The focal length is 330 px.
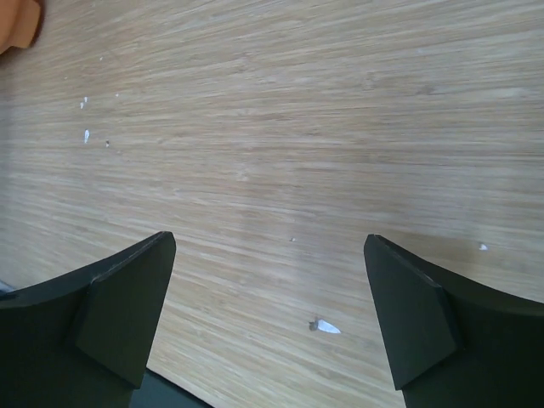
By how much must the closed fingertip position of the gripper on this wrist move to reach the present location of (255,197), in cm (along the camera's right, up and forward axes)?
(-1.1, 2.2, 10.1)

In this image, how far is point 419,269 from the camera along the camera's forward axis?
10.1cm

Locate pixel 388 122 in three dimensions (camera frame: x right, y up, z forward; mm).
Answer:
(69, 48, 199)

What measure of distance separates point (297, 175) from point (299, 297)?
84 millimetres

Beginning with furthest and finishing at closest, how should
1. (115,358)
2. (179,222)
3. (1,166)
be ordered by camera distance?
(1,166) > (179,222) > (115,358)

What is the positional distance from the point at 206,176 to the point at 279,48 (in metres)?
0.12

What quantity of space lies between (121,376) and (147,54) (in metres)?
0.31

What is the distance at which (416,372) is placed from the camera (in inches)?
3.85

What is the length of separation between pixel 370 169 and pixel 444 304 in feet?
0.43

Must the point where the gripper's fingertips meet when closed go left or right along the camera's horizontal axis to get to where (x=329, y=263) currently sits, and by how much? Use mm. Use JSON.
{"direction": "right", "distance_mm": 39}

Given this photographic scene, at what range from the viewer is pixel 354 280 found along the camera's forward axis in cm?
20.7

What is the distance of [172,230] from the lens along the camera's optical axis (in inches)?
11.81

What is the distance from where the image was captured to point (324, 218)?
0.720 ft

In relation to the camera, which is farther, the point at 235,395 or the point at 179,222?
the point at 179,222

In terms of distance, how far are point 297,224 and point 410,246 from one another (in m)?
0.07

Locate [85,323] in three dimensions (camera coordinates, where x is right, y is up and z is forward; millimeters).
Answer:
(-46, -30, 82)

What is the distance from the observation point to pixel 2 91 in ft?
1.75

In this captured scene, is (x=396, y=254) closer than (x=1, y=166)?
Yes

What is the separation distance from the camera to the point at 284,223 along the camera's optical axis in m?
0.24

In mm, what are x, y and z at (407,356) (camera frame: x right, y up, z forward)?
(42, -48, 104)

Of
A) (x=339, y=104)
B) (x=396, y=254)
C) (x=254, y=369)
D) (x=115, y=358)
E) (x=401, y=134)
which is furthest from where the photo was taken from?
(x=254, y=369)

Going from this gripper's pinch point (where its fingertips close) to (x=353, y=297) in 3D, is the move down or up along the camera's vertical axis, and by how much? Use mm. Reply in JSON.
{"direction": "down", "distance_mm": 41}

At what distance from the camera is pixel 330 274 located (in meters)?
0.22

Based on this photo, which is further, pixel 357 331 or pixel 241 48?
pixel 241 48

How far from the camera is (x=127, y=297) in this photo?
0.344 ft

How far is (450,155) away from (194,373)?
10.10 inches

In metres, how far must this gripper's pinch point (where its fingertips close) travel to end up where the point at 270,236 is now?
0.09
